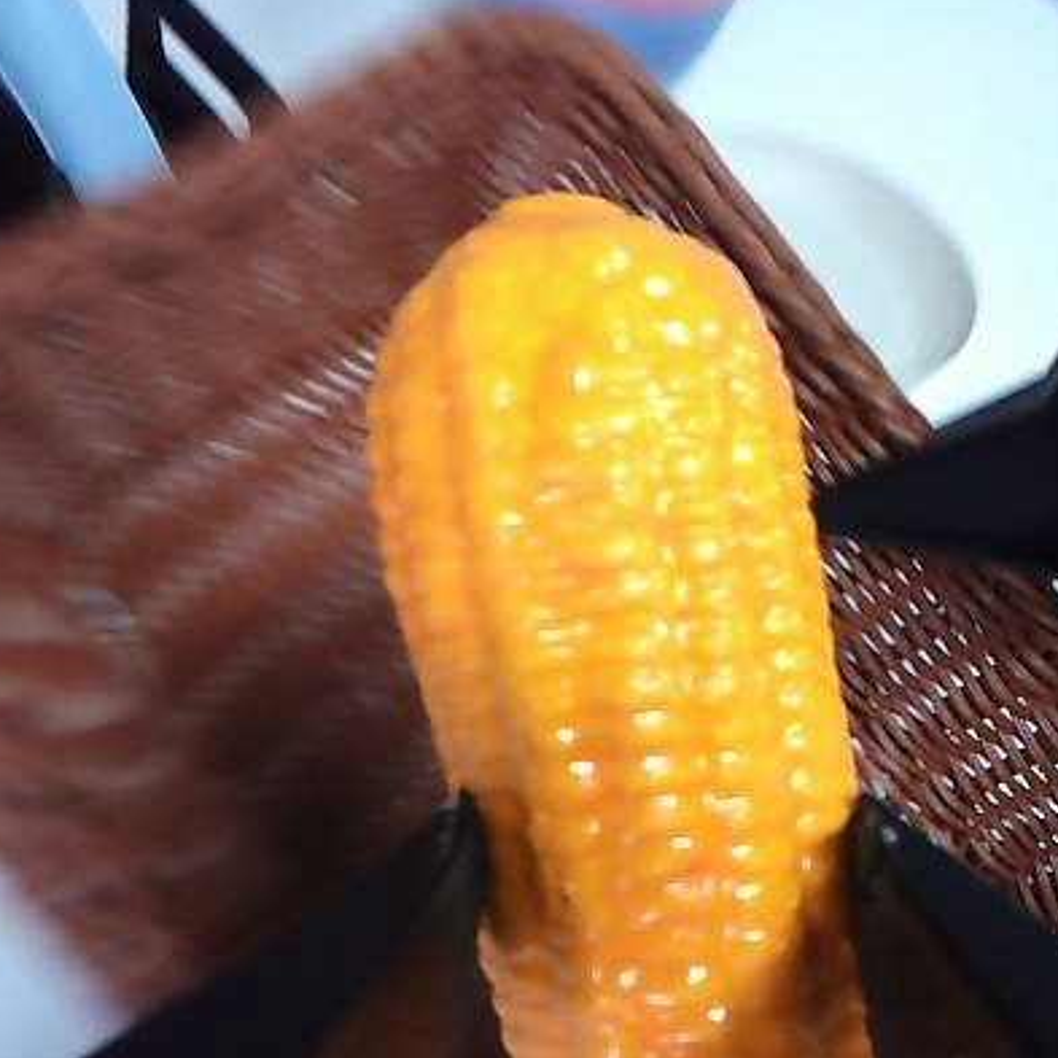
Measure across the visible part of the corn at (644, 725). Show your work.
Actual size ~ 4.3 cm
Edges: (441, 757), (842, 694)
Size in the image = sqrt((842 - 441)**2 + (757 - 694)**2) = 406 px
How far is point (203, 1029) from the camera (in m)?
0.084
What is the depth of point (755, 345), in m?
0.130
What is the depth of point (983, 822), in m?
0.365
